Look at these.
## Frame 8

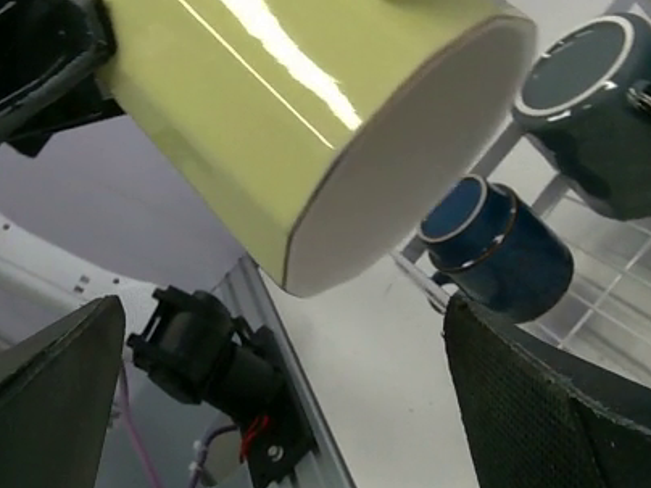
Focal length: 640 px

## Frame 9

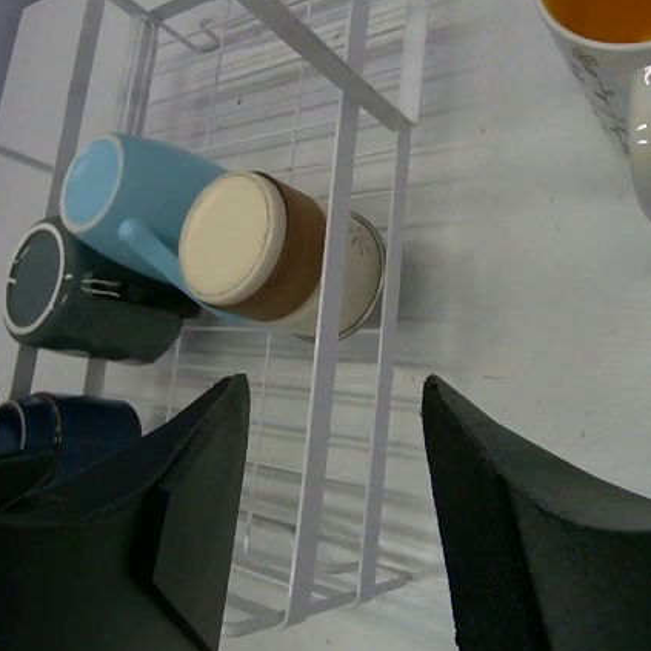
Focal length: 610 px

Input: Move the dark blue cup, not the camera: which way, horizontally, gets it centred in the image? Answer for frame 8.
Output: Left
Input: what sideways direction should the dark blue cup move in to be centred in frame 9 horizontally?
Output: Right
